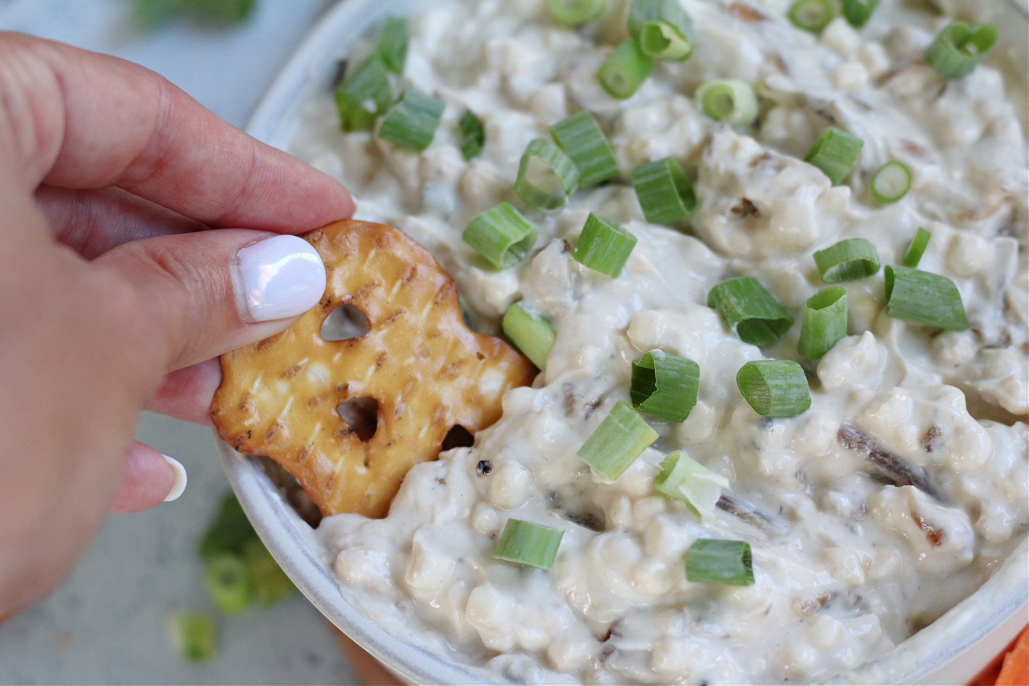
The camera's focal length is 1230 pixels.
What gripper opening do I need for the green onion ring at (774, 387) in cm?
Approximately 1.0 centimetres.
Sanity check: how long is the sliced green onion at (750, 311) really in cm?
Approximately 1.4 centimetres.
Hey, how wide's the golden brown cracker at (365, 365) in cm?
Approximately 4.4 centimetres.
